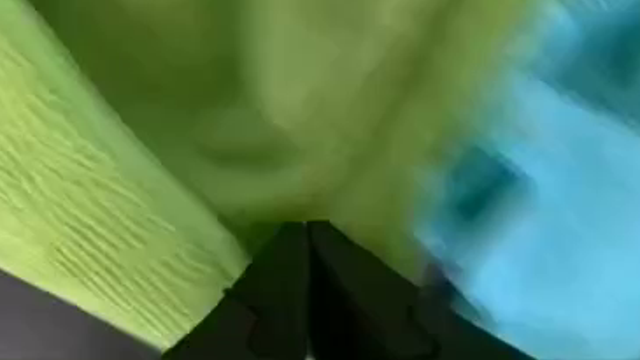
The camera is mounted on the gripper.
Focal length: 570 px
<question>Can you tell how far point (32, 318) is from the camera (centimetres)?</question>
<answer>Around 15.7 cm.</answer>
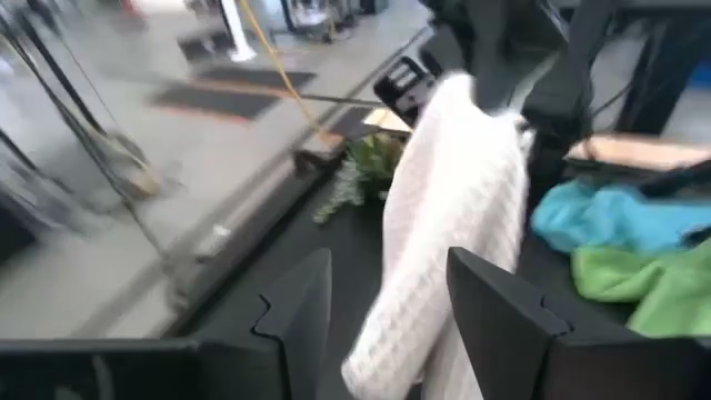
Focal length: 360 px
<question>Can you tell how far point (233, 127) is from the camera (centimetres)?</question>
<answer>Around 277.7 cm.</answer>
